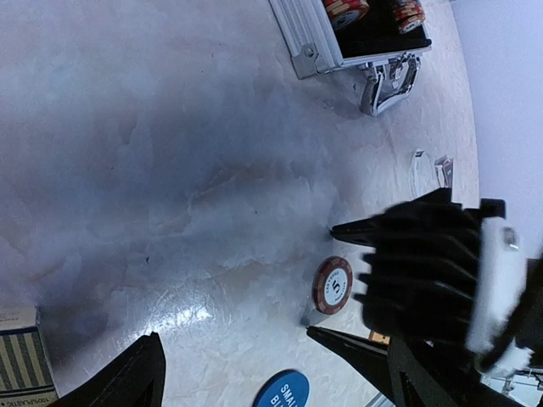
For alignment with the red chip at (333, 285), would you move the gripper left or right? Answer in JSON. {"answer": "right"}
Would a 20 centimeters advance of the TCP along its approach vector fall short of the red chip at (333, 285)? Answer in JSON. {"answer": false}
